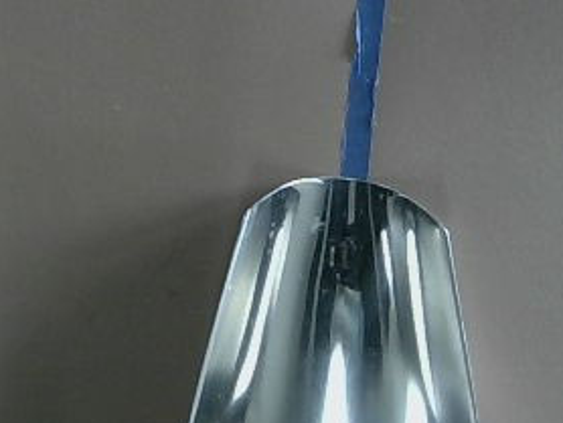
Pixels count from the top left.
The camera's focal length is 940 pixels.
Query: From this vantage point, how far off is point [456, 128]?
Result: 338 millimetres
Query: Distance from camera to point [349, 411]: does it exceed 200 millimetres? (yes/no)
Result: yes
Query: What's the distance to point [266, 158] from the camera position?
Result: 342 millimetres
Query: Give me the depth of point [63, 245].
Result: 349 millimetres
Query: distance point [349, 411] and point [456, 128]
Result: 106 millimetres
Query: Work out how far point [430, 272] is from the camera's viewpoint.
Result: 328 millimetres
Query: Less than 200 millimetres between the lens and point [468, 286]? (yes/no)
Result: no
